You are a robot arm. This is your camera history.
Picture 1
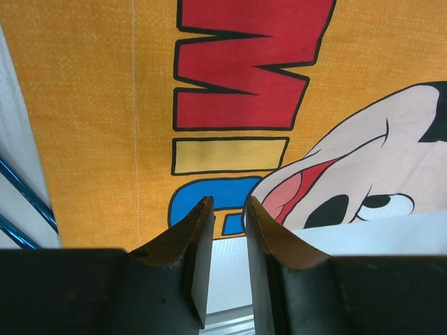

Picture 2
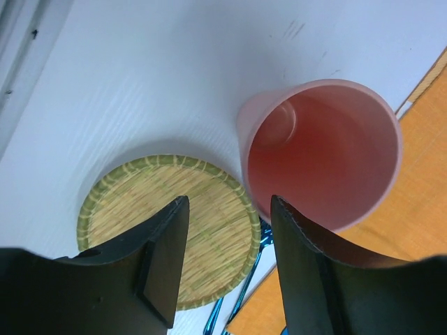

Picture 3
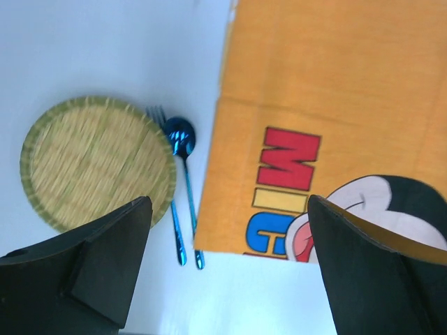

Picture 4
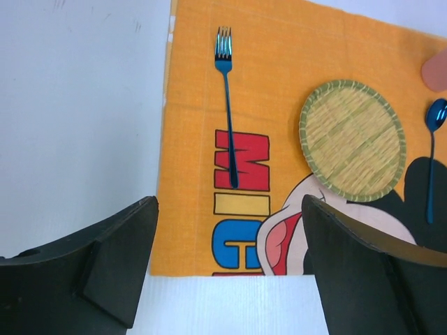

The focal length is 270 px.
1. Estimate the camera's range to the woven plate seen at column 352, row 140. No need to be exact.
I'd estimate 40 cm.
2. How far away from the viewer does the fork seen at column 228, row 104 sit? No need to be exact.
Around 36 cm.
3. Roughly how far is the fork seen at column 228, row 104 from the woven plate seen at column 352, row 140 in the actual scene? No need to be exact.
roughly 19 cm
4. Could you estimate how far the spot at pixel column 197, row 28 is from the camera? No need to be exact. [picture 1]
It's about 12 cm away.
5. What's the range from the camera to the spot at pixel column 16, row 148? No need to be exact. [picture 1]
Depth: 13 cm.
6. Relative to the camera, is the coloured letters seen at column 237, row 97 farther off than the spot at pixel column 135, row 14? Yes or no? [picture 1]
Yes.
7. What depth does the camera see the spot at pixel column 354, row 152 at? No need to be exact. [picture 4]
Approximately 40 cm.
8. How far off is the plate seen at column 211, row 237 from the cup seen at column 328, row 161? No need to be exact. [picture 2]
Roughly 15 cm.
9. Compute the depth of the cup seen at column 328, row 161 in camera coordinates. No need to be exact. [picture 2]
Maybe 20 cm.
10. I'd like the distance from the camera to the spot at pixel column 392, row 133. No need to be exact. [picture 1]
The depth is 20 cm.
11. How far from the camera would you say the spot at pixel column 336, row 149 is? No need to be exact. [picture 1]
19 cm or so.
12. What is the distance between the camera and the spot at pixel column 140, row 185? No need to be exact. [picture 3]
Depth: 34 cm.
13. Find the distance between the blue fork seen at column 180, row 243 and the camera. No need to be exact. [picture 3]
Maybe 37 cm.
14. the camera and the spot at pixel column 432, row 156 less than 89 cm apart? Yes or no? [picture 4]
Yes.
